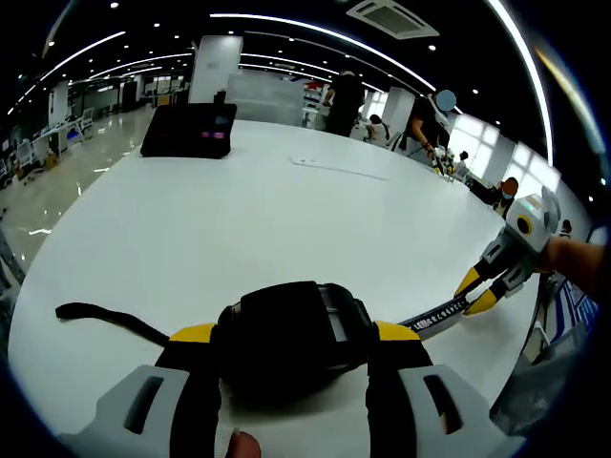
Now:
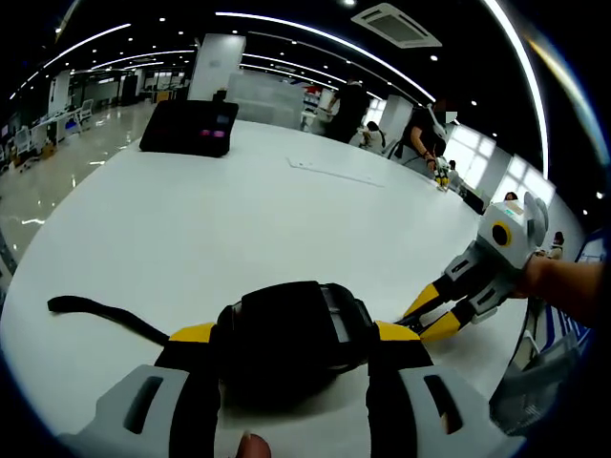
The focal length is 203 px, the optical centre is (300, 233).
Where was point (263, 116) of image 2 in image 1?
[265, 115]
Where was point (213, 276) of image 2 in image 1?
[215, 277]
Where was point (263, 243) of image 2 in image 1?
[264, 242]
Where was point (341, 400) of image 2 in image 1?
[342, 399]
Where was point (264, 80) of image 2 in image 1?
[264, 79]
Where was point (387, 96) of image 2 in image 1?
[388, 89]
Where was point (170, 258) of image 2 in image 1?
[172, 261]
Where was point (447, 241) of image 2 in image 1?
[454, 233]
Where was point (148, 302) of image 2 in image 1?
[152, 305]
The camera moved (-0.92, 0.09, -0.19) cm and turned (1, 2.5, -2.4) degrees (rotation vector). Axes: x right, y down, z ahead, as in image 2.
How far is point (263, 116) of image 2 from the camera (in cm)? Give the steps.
Match in image 1: (265, 115)
Lens distortion: too large to triangulate
Estimated depth ≈ 100.9 cm
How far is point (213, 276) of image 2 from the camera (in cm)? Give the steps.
Match in image 1: (215, 277)
Lens distortion: too large to triangulate
Estimated depth ≈ 17.9 cm
